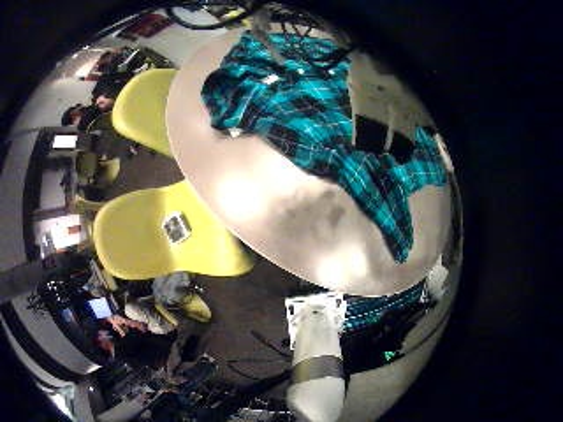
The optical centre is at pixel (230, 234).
distant one of the round table seen at (291, 211), the point at (175, 141): the point at (175, 141)
distance camera to the point at (321, 315): 21 centimeters
dist the point at (236, 268) to the point at (312, 340): 45 centimeters
farther from viewpoint the point at (278, 238) vs the point at (236, 268): the point at (236, 268)
